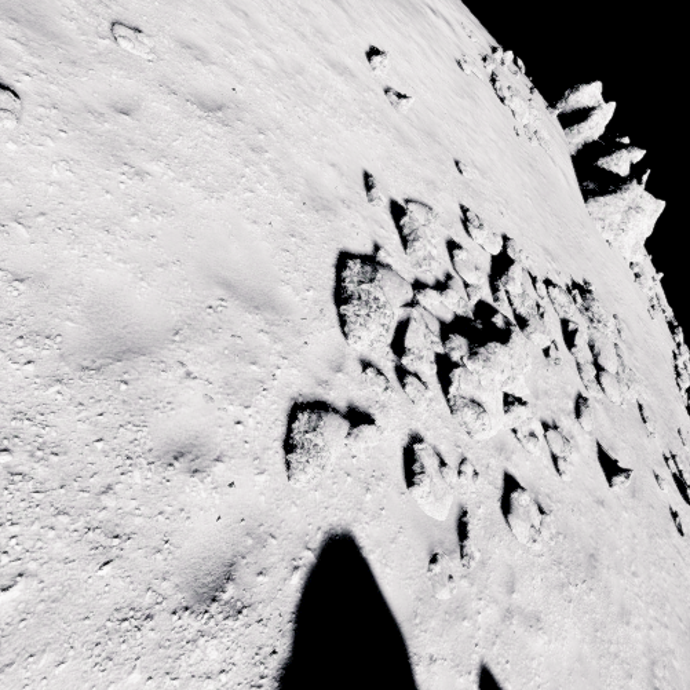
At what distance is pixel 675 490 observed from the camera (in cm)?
1481

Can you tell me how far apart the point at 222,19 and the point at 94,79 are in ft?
11.3

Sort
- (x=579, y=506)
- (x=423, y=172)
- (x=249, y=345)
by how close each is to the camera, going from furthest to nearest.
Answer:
1. (x=423, y=172)
2. (x=579, y=506)
3. (x=249, y=345)

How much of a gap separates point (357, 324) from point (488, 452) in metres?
3.40

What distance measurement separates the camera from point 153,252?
15.3 ft

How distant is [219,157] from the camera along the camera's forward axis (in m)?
5.96

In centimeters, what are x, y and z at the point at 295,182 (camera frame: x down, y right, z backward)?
(-262, -80, -691)

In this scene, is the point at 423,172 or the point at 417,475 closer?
the point at 417,475

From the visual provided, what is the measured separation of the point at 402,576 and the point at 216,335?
11.6 ft

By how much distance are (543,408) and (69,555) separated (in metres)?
9.14

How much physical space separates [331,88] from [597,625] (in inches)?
440

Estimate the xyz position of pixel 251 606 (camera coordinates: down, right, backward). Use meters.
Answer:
(2.30, -0.83, -4.01)

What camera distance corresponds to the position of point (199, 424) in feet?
14.0

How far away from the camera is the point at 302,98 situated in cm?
801

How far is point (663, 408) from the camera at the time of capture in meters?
18.2

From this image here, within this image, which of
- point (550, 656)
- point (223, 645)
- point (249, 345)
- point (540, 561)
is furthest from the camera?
point (540, 561)

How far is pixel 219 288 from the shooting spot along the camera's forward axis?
508 cm

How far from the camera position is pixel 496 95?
57.5ft

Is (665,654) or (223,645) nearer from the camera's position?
(223,645)

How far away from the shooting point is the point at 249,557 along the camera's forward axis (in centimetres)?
416

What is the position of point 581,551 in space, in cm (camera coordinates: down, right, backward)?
(385, 443, -862)

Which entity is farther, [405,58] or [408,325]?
[405,58]

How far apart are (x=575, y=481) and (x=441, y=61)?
13446 millimetres
